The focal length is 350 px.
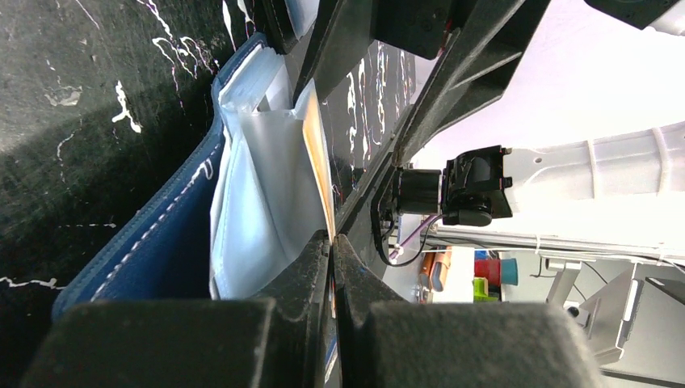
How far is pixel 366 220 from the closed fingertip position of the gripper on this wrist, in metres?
0.234

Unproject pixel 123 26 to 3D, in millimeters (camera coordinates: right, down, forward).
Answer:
(-66, -53, 107)

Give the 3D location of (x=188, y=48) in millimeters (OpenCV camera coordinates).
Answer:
(-56, -56, 131)

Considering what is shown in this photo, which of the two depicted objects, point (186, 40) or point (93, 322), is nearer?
point (93, 322)

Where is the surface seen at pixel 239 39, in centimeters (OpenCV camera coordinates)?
(-4.4, -7.3, 16.0)

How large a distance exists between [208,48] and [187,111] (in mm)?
29

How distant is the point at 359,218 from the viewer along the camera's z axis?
358mm

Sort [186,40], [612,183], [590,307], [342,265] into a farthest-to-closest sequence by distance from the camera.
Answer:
[590,307] → [612,183] → [186,40] → [342,265]

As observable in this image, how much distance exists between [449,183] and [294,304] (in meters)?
0.404

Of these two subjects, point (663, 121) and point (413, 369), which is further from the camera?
point (663, 121)

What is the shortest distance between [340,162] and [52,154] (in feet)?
0.719

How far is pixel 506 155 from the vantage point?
16.29 inches

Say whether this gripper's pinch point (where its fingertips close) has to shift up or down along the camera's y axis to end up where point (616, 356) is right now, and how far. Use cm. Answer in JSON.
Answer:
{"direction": "down", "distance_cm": 26.5}

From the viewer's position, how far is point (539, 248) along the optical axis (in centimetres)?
72.5

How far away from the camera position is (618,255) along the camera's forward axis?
678mm

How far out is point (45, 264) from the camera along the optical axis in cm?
9.0

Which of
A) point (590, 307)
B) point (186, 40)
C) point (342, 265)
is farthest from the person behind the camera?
point (590, 307)

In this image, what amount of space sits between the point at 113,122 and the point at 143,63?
23mm

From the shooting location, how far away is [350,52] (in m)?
0.181

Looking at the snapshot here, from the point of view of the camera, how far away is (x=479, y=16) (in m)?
0.132

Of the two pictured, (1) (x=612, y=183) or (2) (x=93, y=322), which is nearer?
(2) (x=93, y=322)

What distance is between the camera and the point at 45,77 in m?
0.088

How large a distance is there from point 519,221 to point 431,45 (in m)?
0.633

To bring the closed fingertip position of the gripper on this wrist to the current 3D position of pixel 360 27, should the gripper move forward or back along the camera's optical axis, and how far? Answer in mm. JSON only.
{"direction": "forward", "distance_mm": 28}

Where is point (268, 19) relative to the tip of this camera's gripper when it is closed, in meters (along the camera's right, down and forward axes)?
(-0.033, -0.110, 0.031)

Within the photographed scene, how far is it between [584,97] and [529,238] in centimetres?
29.1

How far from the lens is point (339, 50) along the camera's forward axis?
16.8 cm
